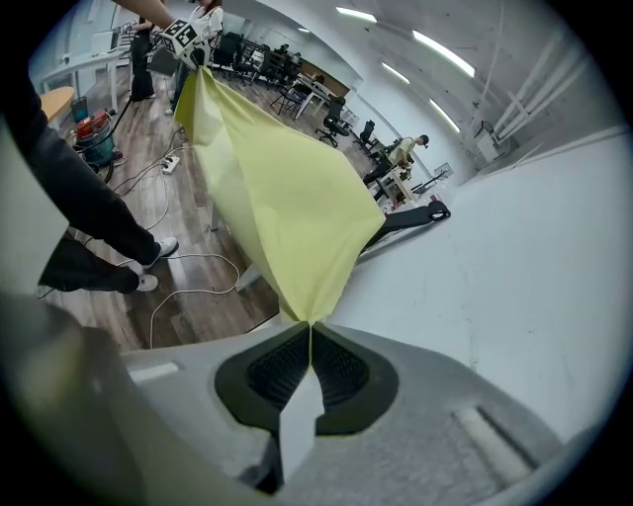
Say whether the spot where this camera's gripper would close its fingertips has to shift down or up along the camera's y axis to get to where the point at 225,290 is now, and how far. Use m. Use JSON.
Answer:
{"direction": "down", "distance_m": 0.224}

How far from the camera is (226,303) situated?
85.8cm

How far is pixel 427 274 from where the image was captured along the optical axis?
0.414m

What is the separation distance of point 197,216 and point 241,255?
1.506ft

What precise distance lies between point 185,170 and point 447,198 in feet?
9.096

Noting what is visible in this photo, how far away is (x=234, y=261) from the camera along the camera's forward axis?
1005mm

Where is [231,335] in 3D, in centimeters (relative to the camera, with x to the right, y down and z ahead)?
(-52.7, 55.5, 79.8)

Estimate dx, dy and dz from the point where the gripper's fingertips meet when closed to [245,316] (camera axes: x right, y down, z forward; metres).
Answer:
(-0.457, 0.406, 0.793)

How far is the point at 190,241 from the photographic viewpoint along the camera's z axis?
0.855 meters

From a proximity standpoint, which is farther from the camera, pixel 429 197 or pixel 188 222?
pixel 429 197

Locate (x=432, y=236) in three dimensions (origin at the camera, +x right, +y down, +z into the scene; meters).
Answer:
(0.713, -0.073, 0.760)

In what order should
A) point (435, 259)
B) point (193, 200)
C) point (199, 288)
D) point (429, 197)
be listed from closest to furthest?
1. point (435, 259)
2. point (199, 288)
3. point (193, 200)
4. point (429, 197)

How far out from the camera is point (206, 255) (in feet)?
2.931

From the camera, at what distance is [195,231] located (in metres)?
0.897

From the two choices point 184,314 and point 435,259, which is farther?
point 184,314

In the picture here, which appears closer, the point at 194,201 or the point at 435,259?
the point at 435,259

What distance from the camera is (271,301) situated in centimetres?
104.5

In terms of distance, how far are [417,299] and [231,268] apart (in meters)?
1.071

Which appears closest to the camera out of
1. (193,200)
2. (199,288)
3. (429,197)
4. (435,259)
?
(435,259)

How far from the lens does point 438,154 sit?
3.711 m

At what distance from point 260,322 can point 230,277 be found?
0.378 meters

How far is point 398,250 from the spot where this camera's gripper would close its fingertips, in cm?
104.1

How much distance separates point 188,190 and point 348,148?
4459 mm

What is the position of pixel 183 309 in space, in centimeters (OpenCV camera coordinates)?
(-78.9, 36.9, 68.5)

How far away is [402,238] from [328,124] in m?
3.140

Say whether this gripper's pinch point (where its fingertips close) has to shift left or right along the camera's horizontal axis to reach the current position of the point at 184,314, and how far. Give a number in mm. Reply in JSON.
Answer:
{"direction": "left", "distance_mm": 772}

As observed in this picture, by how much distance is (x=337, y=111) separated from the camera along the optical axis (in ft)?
8.719
